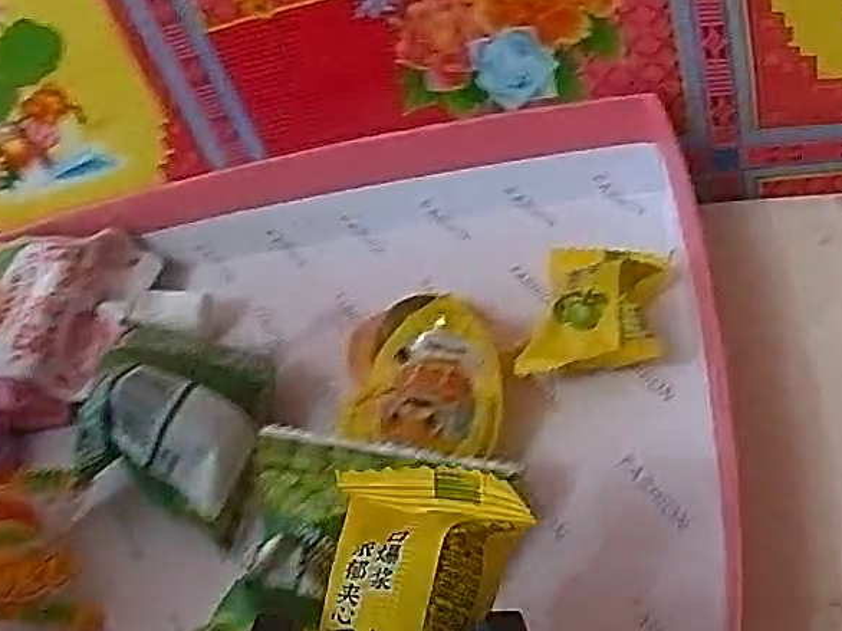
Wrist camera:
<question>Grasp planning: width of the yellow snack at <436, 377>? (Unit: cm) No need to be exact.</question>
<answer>About 3 cm.</answer>
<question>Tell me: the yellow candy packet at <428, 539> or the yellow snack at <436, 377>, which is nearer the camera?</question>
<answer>The yellow candy packet.</answer>
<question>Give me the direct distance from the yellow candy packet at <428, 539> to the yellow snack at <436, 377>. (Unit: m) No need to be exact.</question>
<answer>About 0.08 m.</answer>
